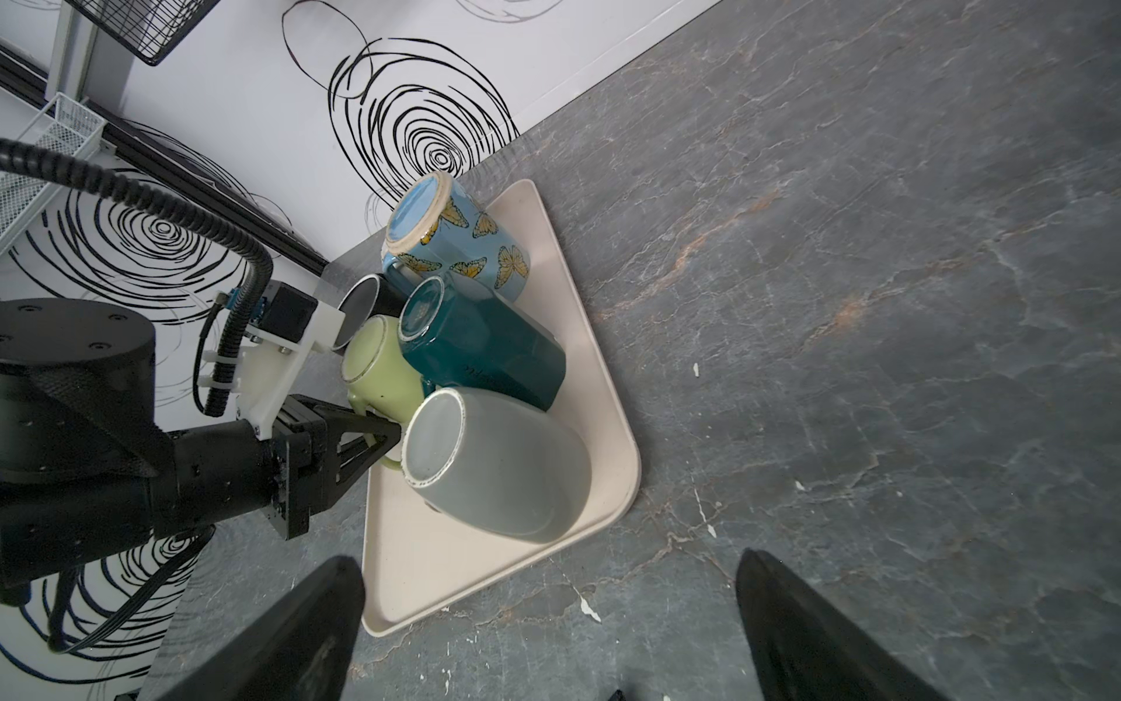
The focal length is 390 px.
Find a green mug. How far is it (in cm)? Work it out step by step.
Pixel: (378, 370)
Edge pixels: (360, 328), (398, 422)
Size in pixels = √((398 - 360)² + (422 - 328)²) = 101 px
True size ≈ 8.0 cm
Depth = focal length × true size / size in pixels = 390 × 8.0 / 101 = 30.9 cm
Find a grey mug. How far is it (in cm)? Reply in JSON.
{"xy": [504, 468], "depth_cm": 21.0}
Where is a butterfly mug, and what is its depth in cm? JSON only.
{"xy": [451, 237], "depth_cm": 33.2}
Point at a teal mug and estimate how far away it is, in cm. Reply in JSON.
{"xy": [485, 352], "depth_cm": 25.3}
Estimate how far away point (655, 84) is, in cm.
40.9
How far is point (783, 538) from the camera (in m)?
0.19
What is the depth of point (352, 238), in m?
0.84
